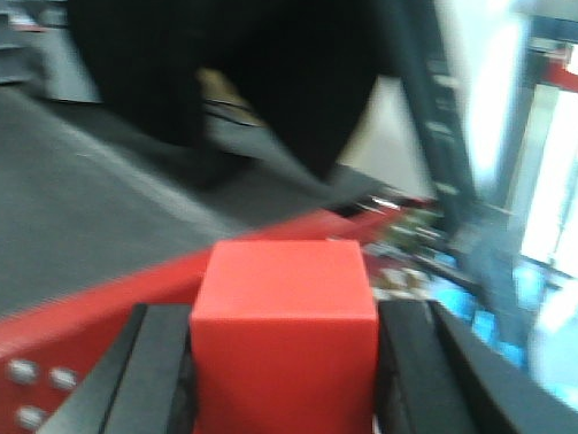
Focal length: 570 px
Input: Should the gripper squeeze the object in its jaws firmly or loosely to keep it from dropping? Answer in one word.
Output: Firmly
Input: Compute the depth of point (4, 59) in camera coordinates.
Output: around 113.7 centimetres
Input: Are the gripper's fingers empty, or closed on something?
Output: Closed on something
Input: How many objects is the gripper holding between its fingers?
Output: The gripper is holding one object.
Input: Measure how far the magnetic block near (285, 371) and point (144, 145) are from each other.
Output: around 83.5 centimetres
